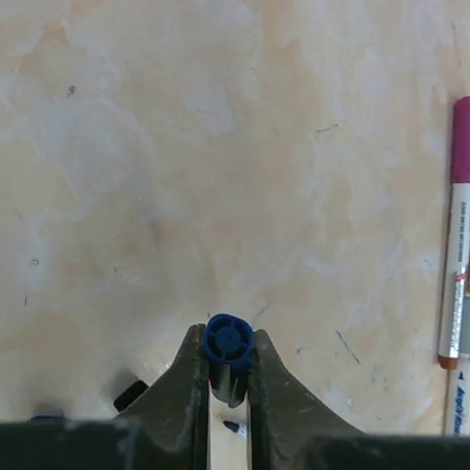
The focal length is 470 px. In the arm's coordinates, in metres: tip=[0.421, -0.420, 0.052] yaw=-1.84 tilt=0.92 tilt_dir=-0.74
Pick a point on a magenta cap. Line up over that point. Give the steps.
Magenta cap: pixel (469, 108)
Where the gripper would land: (192, 326)
Gap right in the picture ~ 0.147 m
Gap up in the picture ~ 0.096 m
Picture right, in the arm's axes = (cos(yaw), sin(yaw)) = (cos(-1.84), sin(-1.84)) = (-0.266, -0.964)
Picture up, in the arm's axes = (-sin(yaw), cos(yaw)) = (0.964, -0.266)
Move = gap right * picture right + gap up * picture up = 0.147 * (-0.266, -0.964) + 0.096 * (0.964, -0.266) = (0.053, -0.167) m
Target = tip + move = (0.421, -0.420) + (0.053, -0.167) = (0.474, -0.587) m
Distance to move = sqrt(0.053**2 + (-0.167)**2) = 0.175 m
Lined up before moving (within 0.02 m)? 0.175 >= 0.02, so no
